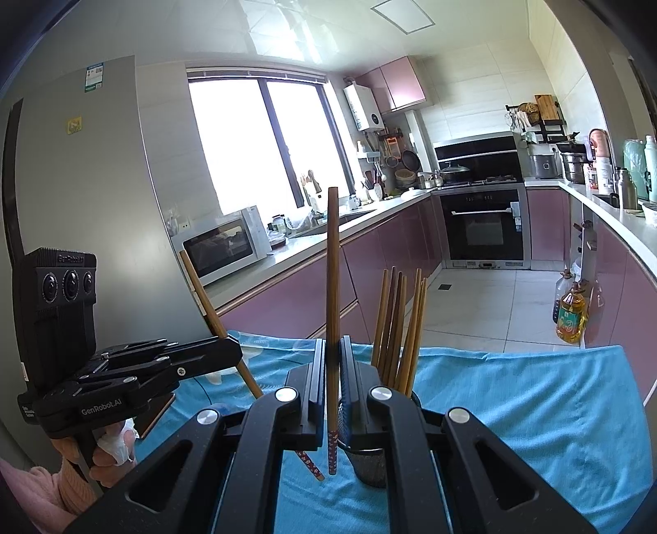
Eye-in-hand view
farther target (pixel (402, 427), pixel (463, 140)) ... pixel (463, 140)
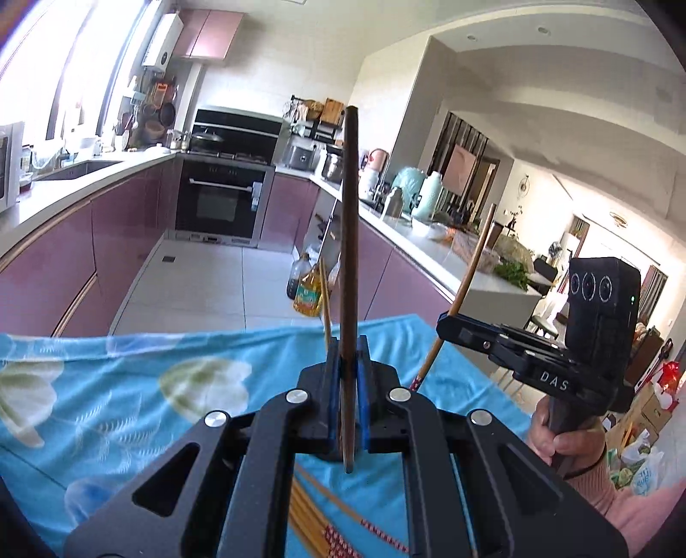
farther target (pixel (517, 168), pixel (493, 80)) ... pixel (517, 168)
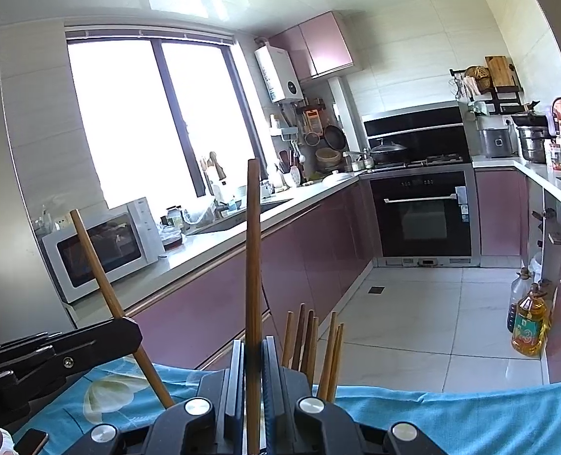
farther target (pixel (191, 232), pixel (194, 289)) ... pixel (191, 232)
